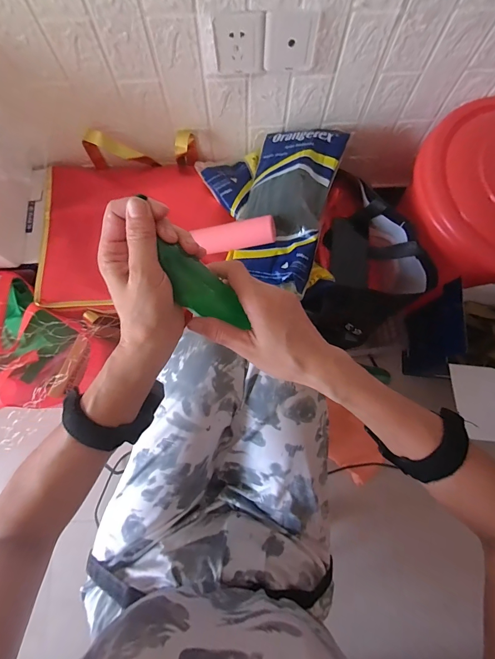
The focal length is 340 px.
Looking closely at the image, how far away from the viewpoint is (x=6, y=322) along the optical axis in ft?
2.195

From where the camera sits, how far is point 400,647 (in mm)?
666

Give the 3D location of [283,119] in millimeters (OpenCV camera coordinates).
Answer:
(70, -408, 655)

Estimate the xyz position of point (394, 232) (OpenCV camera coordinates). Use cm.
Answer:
(28.0, -18.5, 64.3)

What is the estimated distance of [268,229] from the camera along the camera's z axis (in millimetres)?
586

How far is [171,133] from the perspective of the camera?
68.4cm

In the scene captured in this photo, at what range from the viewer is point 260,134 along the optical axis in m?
0.684

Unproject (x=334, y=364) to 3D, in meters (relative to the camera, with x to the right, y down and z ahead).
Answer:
(0.076, 0.031, 0.296)

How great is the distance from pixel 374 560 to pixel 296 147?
2.907 ft

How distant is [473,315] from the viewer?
72.0cm

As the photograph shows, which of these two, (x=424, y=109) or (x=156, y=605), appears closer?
(x=156, y=605)

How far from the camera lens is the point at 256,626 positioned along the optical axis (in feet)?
0.826

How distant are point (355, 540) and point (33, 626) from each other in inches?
27.50

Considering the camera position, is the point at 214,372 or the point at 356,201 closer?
the point at 214,372

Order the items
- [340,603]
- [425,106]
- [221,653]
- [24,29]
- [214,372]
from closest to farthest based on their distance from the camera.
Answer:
[221,653]
[214,372]
[24,29]
[425,106]
[340,603]

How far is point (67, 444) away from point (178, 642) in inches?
6.67

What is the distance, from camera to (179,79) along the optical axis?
0.575 meters

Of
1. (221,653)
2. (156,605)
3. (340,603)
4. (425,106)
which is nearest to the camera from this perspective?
(221,653)

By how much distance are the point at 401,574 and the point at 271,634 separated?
24.48 inches

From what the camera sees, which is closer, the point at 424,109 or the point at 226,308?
the point at 226,308

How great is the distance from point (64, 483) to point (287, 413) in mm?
266

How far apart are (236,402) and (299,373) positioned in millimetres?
202

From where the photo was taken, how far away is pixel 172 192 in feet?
2.408
